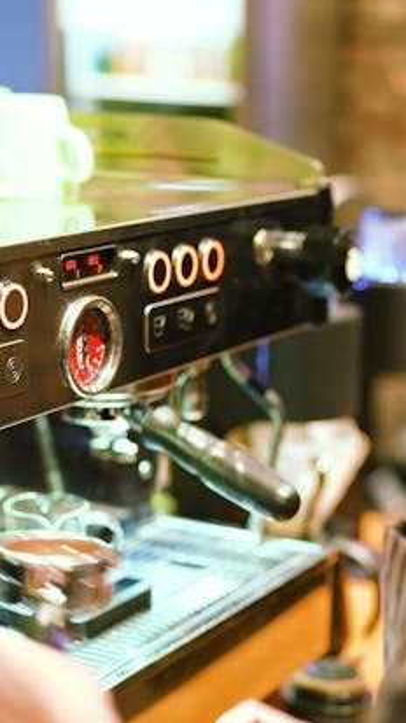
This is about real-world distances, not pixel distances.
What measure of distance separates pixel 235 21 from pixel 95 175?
344 cm

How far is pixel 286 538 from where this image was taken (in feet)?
5.16

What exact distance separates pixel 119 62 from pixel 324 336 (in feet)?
11.9

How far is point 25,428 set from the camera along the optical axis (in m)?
1.40

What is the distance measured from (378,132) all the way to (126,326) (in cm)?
432

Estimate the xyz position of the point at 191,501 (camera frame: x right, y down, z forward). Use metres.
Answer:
(-0.01, 0.15, 1.57)

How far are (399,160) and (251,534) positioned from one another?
12.8ft

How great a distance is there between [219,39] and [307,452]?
134 inches

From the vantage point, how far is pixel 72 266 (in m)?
1.06

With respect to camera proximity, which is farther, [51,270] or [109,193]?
[109,193]

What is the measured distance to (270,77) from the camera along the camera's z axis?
491 centimetres

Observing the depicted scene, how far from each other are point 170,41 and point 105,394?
13.1 ft

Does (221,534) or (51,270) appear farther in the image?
(221,534)

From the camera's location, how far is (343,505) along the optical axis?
1773 millimetres

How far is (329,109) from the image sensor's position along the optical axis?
528cm

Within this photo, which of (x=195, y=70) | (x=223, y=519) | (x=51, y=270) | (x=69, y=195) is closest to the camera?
(x=51, y=270)

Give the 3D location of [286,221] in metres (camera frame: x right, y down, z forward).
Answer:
(0.08, -0.13, 1.39)

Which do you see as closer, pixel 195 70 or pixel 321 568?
pixel 321 568

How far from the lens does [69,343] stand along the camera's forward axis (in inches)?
41.1

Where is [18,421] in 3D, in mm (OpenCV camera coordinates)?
(-124, 40, 1015)

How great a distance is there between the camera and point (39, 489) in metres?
1.42

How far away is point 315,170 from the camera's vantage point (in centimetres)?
149

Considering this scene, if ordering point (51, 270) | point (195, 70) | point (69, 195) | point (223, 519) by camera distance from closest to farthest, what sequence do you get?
point (51, 270), point (69, 195), point (223, 519), point (195, 70)
